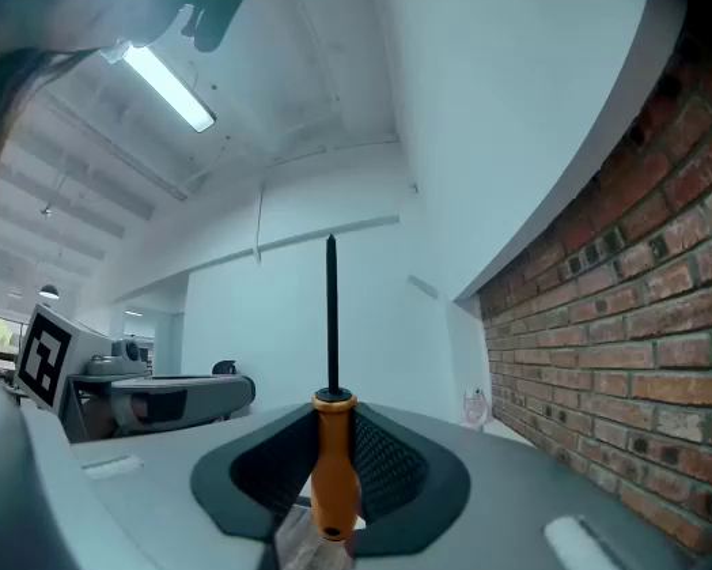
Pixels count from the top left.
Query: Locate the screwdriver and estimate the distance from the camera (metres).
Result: (x=336, y=483), 0.07 meters
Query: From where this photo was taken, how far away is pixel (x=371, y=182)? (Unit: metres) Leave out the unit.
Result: 1.68
